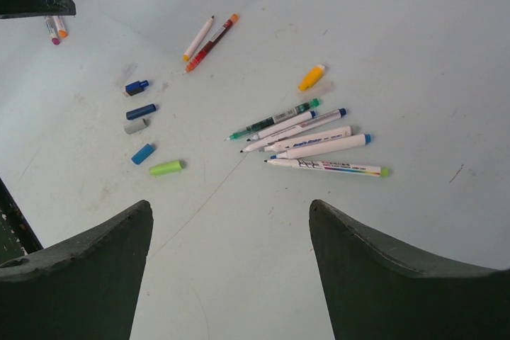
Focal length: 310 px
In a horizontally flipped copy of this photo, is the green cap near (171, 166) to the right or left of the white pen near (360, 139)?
right
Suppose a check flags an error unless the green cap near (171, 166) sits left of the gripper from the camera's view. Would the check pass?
yes
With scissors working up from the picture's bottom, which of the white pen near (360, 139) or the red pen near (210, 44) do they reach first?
the white pen
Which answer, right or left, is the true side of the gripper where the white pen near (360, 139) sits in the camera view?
right
